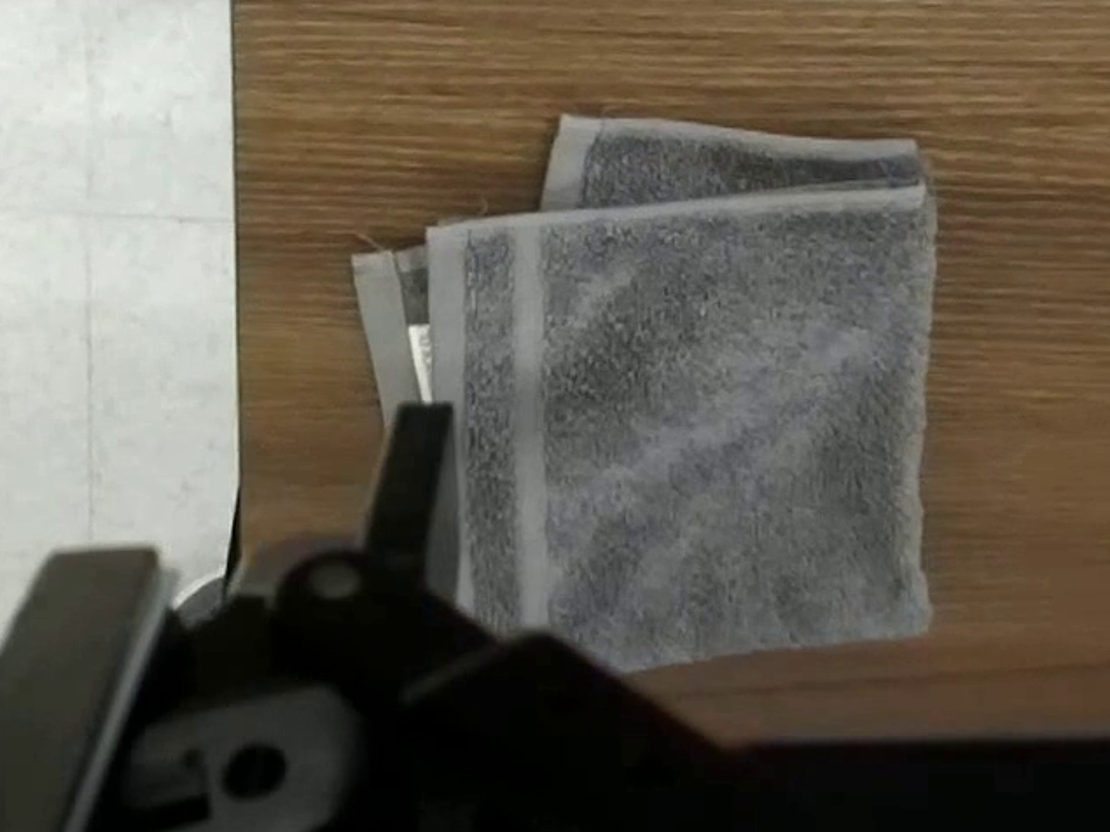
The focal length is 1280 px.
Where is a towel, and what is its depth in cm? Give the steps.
Position in the image: (682, 317)
Edge pixels: (674, 662), (682, 124)
Span in pixels = sqrt((682 - 674)**2 + (662 - 124)**2) = 538 px
True span ~ 18.0 cm
Distance from the camera = focal length * true span / span in pixels = 1280 * 18.0 / 538 = 42.8 cm
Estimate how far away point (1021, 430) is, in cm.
45.7
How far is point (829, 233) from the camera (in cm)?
40.4
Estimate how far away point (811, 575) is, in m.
0.426
